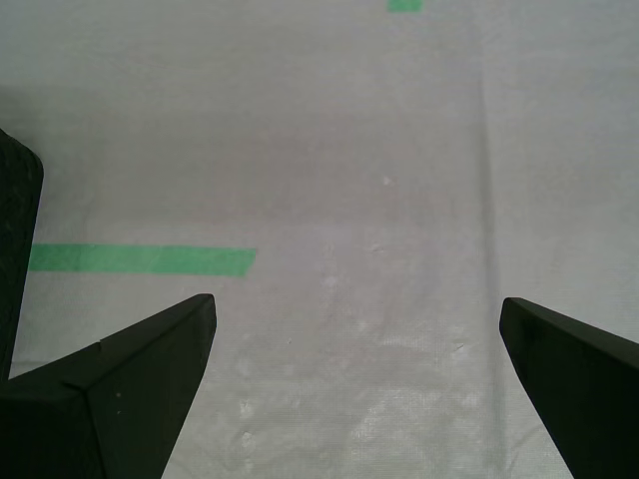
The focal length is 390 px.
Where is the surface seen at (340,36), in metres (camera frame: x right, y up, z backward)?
(0.011, 0.153, -0.287)

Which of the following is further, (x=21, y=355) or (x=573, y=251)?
(x=573, y=251)

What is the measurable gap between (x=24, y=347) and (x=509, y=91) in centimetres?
37.6

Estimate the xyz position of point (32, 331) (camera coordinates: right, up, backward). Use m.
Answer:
(-0.186, -0.057, -0.243)

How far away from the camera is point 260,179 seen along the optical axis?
0.266 metres

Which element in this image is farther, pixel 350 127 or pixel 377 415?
pixel 350 127

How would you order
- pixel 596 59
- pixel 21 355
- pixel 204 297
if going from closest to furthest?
pixel 204 297 → pixel 21 355 → pixel 596 59

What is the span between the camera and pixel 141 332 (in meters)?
0.078

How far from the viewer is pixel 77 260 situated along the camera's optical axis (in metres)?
0.252

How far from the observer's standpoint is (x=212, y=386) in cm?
24.1

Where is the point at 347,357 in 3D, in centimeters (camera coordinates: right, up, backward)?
(1.4, -7.5, -24.9)

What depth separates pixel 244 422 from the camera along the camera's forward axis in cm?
23.9

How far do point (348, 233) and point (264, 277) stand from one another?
0.064 meters

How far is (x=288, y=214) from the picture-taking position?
262 mm

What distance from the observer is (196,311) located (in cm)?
9.3

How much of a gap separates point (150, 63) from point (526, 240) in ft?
0.973

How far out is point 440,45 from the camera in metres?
0.289

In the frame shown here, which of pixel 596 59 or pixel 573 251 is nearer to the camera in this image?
pixel 573 251

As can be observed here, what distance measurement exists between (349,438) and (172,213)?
0.186 meters

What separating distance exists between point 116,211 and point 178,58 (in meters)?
0.119

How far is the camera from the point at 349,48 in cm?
28.5

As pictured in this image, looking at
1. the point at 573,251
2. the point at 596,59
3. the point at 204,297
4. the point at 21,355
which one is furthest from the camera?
the point at 596,59

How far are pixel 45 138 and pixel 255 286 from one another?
180 mm
